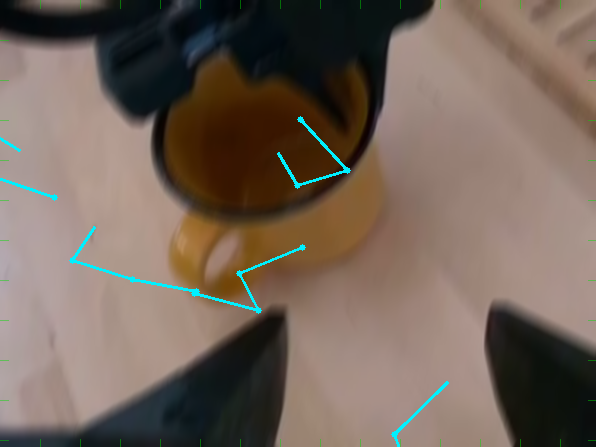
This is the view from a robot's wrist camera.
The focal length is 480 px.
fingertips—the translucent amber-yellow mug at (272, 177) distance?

21.5 centimeters.

